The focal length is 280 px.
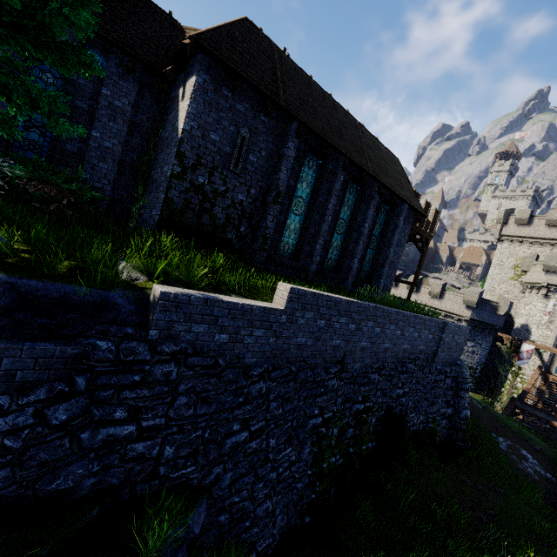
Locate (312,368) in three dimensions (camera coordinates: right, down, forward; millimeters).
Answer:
(1000, 2620, 8102)

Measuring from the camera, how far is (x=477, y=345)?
3262 centimetres

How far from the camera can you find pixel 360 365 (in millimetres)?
9641

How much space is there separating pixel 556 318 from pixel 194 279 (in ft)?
129

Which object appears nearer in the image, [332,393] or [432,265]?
[332,393]

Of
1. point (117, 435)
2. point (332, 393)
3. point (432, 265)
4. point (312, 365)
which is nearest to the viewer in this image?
point (117, 435)

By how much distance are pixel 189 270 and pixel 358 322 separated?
5506 millimetres

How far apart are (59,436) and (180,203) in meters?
7.07

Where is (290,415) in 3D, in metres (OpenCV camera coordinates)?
(0.32, 3.73, 7.57)

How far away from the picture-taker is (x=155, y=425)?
5.24 metres

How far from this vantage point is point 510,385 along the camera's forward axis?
31922mm

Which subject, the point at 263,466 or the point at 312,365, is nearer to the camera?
the point at 263,466

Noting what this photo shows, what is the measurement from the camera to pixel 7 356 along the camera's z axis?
3.98 m

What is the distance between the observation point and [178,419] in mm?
5598

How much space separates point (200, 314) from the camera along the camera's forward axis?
5625 millimetres

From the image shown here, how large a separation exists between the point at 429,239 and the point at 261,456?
22.9m

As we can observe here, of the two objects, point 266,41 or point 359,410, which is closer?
point 359,410

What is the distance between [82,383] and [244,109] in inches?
379

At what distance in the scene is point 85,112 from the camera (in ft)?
31.7

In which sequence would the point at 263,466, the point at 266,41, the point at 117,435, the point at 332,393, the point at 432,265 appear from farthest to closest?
the point at 432,265 → the point at 266,41 → the point at 332,393 → the point at 263,466 → the point at 117,435

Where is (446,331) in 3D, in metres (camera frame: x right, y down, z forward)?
(8.08, 2.53, 13.37)

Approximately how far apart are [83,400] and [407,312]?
10.4 meters

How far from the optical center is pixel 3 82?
3902 mm
